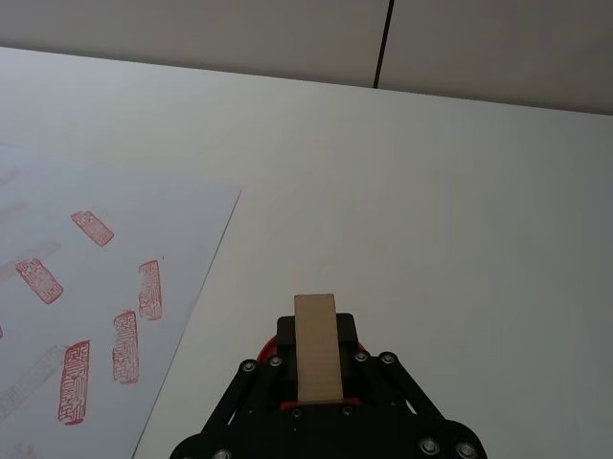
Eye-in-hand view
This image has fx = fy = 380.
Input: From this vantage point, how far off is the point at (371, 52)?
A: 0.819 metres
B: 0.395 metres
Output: B
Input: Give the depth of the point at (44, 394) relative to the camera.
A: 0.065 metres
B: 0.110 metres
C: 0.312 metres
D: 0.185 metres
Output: D
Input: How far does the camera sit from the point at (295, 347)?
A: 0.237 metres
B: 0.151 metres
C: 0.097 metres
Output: B
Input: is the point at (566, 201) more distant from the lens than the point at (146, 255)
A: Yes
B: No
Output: A
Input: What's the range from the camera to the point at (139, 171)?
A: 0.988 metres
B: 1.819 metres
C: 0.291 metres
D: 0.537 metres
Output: C
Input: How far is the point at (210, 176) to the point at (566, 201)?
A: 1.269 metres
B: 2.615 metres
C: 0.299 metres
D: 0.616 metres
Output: C
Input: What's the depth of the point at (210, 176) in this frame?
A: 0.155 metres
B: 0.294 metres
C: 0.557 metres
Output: B
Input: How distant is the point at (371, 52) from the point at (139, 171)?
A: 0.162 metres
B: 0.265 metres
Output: B
